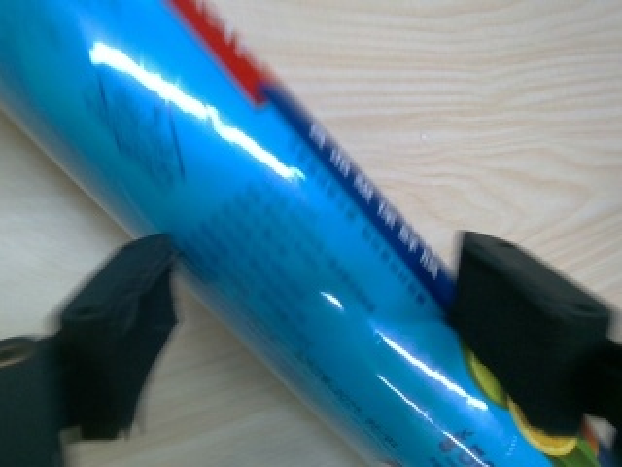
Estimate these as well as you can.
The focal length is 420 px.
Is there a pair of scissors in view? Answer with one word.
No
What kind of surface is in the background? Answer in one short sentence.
It is a pale surface with a wood-grain pattern.
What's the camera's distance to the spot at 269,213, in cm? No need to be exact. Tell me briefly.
Approximately 8 cm.
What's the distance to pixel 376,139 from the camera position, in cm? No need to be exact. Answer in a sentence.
Its depth is about 18 cm.
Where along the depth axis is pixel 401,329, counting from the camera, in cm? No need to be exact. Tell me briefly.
About 9 cm from the camera.
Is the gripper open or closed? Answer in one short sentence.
The gripper is open, with its two jaws spread apart.
